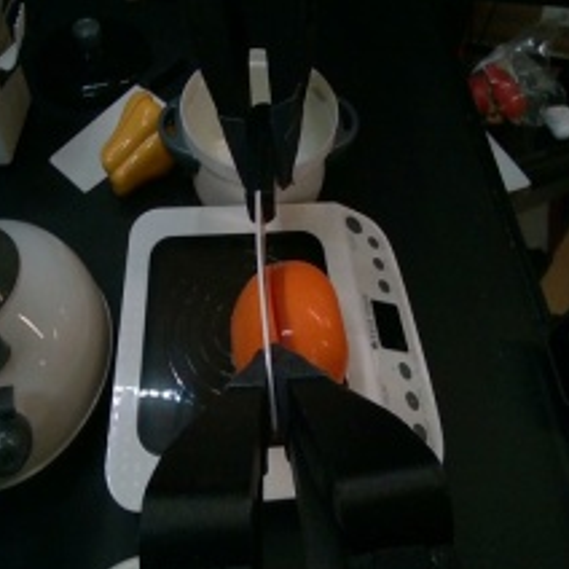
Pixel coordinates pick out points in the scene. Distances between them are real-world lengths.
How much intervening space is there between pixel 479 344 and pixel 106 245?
30.2 centimetres

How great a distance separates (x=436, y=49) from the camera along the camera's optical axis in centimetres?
54.6

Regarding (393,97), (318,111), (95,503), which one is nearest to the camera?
(95,503)

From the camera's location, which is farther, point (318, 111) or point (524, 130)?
point (524, 130)

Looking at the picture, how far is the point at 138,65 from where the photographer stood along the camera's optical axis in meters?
0.464

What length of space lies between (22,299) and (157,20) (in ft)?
1.329

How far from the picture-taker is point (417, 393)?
26.2 centimetres

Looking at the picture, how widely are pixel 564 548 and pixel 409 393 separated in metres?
0.116

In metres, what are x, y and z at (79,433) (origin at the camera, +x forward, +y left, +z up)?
(0.260, 0.132, -0.072)

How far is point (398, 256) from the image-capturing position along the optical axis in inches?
14.34

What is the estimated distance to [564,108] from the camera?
92.3cm

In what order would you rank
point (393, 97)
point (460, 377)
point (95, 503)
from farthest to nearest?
point (393, 97)
point (460, 377)
point (95, 503)

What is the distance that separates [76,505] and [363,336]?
0.626 ft

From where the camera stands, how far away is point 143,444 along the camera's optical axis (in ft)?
0.715

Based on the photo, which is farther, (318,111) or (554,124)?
(554,124)

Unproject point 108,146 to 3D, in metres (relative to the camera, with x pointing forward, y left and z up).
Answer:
(0.352, 0.150, 0.088)

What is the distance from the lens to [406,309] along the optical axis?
0.300 m

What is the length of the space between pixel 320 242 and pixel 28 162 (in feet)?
0.928

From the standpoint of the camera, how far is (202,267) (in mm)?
285

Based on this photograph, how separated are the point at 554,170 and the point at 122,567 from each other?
3.098ft

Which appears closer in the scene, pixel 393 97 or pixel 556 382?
pixel 556 382

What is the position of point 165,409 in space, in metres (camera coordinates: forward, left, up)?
(0.231, 0.067, -0.053)

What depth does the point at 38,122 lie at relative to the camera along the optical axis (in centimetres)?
41.2
